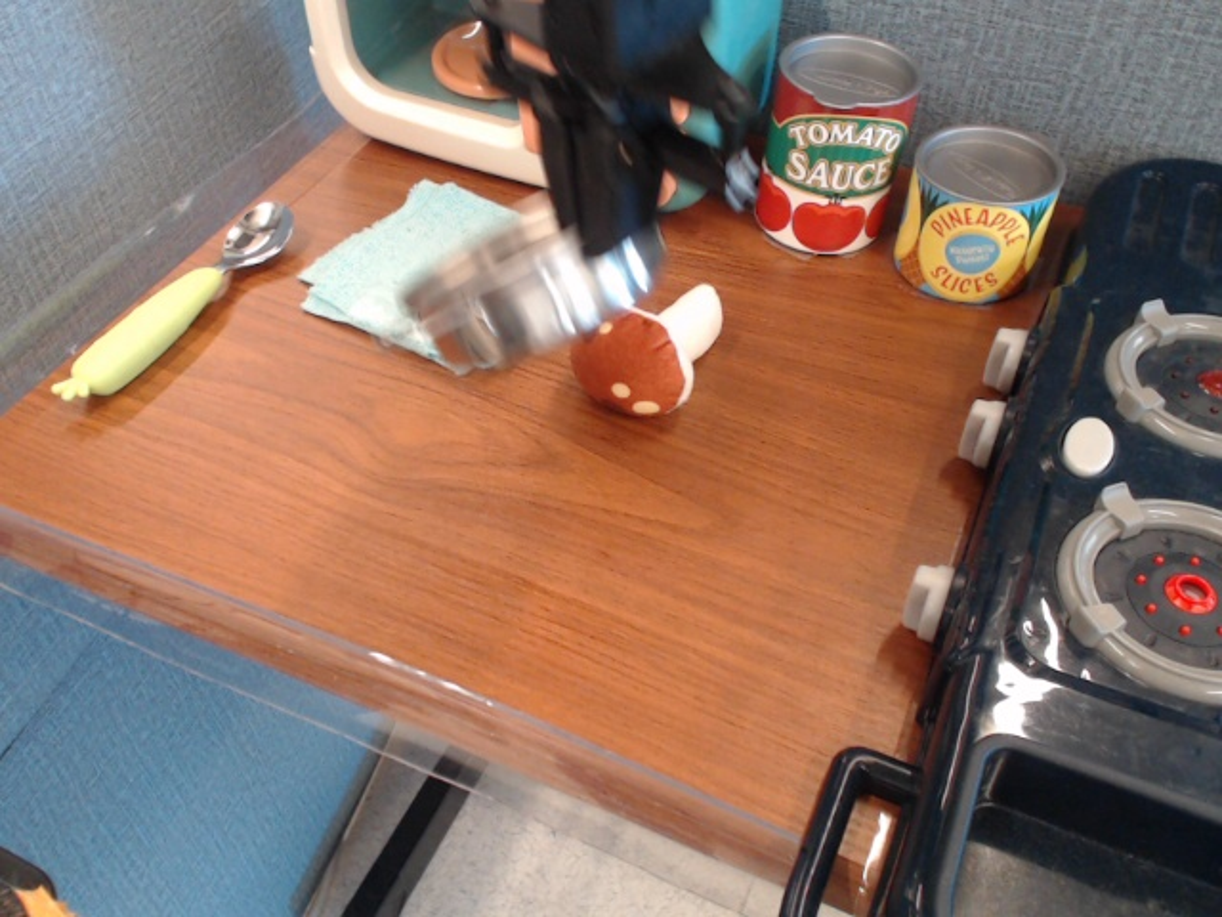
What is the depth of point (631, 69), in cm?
32.6
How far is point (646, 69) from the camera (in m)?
0.326
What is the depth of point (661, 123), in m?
0.340
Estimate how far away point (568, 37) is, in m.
0.326
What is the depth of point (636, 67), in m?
0.327
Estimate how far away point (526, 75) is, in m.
0.362
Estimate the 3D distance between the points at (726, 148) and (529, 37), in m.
0.070
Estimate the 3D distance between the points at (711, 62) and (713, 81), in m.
0.010
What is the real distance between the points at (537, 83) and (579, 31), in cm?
3.9
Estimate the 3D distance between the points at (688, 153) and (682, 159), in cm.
0.3
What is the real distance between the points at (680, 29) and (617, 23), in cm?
3.0
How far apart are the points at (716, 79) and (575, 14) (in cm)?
4.3
